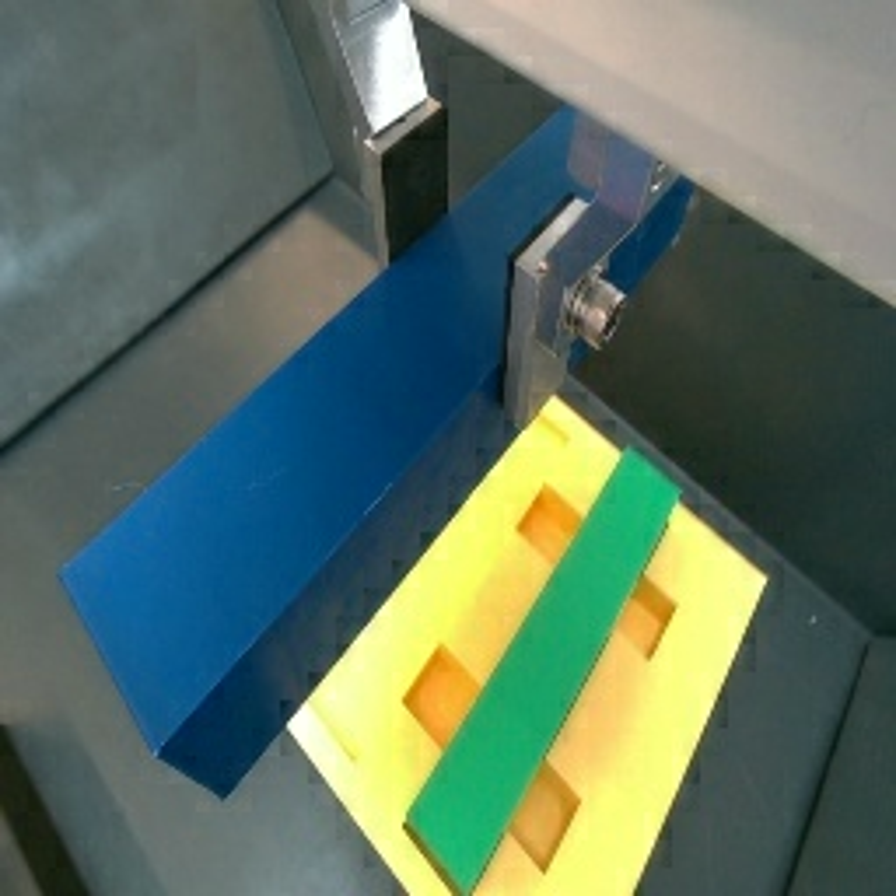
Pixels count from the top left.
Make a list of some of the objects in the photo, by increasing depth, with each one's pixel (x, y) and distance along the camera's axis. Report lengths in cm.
green rectangular block: [467, 803]; 24.7 cm
yellow board: [379, 722]; 29.0 cm

